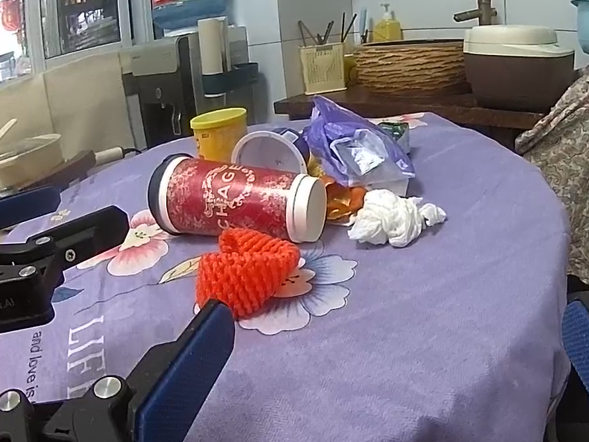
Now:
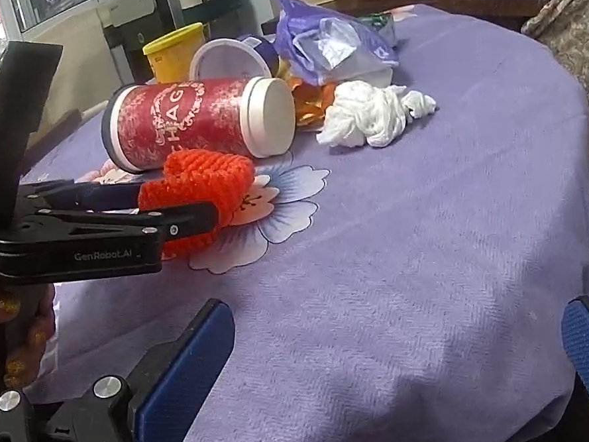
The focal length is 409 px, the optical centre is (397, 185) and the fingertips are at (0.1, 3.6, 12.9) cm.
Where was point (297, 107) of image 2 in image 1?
[327, 202]
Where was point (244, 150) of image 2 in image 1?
[285, 235]
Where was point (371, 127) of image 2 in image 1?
[394, 230]
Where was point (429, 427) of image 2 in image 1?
out of view
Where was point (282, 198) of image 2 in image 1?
[318, 280]
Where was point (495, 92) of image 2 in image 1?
[493, 209]
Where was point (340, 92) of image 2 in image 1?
[369, 198]
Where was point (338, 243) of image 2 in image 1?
[369, 321]
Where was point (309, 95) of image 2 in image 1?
[337, 192]
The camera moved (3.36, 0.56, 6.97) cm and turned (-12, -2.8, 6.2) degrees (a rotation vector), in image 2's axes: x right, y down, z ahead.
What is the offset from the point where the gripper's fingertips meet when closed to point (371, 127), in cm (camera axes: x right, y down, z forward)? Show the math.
Match in image 1: (394, 230)
Lens distortion: small
Without the rotation = (394, 230) rotated by (12, 2.8, -6.2) degrees = (414, 143)
Parallax in x = 414 - 371 = 43 px
Pixels from centre = 414 - 397 = 17 px
Depth = (focal length * move right - pixels from centre * move ahead) / parallax = (409 * 3.36 - 17 * 6.97) / 43 = (1374.24 - 118.49) / 43 = 1255.75 / 43 = 29.2 cm
Right of the camera = (x - centre x) * depth / focal length = (371 - 397) * 29.2 / 409 = -1.9 cm
Down from the camera = (y - centre y) * depth / focal length = (127 - 185) * 29.2 / 409 = -4.1 cm
From the fingertips = (right, down, depth) - fingertips = (-1.9, -4.1, 29.2) - (0.1, 3.6, 12.9) = (-2.0, -7.7, 16.3) cm
Would the fingertips close on that exact spot? no
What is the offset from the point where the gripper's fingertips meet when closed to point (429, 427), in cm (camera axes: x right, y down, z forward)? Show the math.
Match in image 1: out of view, so can't triangulate
Depth ≈ 15.2 cm
Right of the camera ≈ 1.4 cm
Down from the camera ≈ 10.4 cm
From the fingertips = (right, down, depth) - fingertips = (1.4, 10.4, 15.2) - (0.1, 3.6, 12.9) = (1.3, 6.8, 2.3) cm
Would the fingertips close on that exact spot? no
